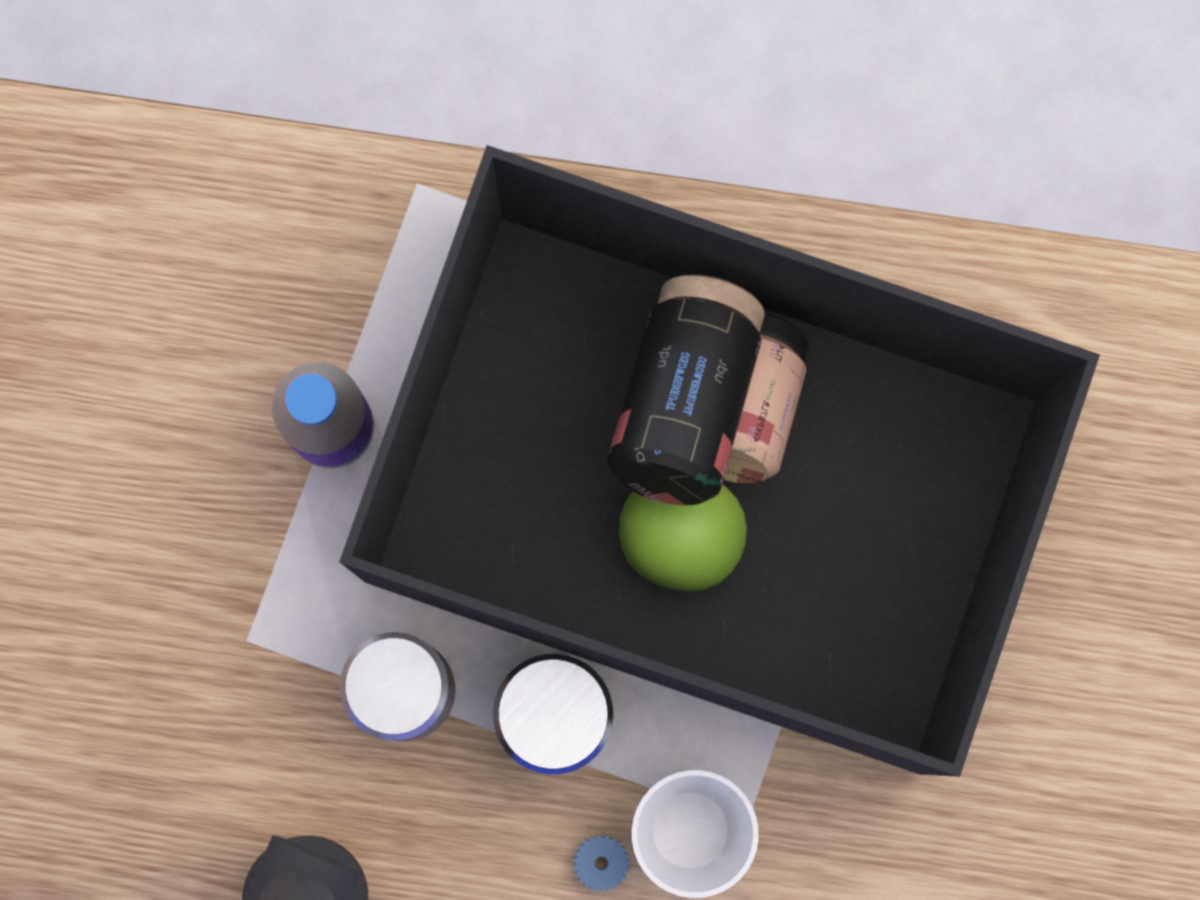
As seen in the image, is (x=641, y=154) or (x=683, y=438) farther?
(x=641, y=154)

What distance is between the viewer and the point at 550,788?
2.044 meters

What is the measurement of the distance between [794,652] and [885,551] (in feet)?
0.290

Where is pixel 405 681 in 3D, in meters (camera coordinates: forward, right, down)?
(1.927, -0.118, 0.141)

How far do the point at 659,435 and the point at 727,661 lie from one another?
0.220 m

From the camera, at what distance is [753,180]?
8.860 ft

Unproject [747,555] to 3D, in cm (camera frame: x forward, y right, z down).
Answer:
(205.5, 9.6, 6.9)

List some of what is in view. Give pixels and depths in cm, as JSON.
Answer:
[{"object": "jar", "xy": [687, 391], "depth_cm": 190.2}, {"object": "gear", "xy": [595, 873], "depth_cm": 201.7}]

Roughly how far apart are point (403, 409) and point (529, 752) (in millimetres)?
238

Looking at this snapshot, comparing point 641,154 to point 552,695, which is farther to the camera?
point 641,154

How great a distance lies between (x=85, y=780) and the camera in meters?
2.043

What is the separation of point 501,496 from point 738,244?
0.284 metres

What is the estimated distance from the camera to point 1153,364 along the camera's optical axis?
6.801ft

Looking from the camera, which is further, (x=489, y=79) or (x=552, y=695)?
(x=489, y=79)

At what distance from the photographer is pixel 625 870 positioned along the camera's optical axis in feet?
6.618

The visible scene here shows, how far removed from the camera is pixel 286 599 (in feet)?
6.738

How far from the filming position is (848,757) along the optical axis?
6.716 feet

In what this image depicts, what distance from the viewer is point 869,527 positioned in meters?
2.057
